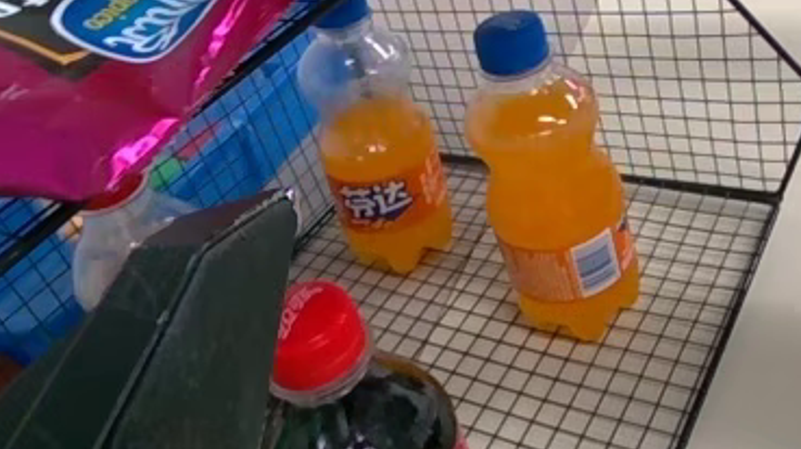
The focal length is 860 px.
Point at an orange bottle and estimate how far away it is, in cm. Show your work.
Position in the image: (556, 215)
Edge pixels: (486, 193), (610, 161)
Size in the image = sqrt((610 - 486)**2 + (193 - 161)**2) = 128 px
Actual size ~ 5.5 cm
Depth = focal length * actual size / size in the image = 860 * 5.5 / 128 = 37.0 cm
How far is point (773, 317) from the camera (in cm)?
38.0
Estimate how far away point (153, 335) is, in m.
0.067
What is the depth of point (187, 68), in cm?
18.5
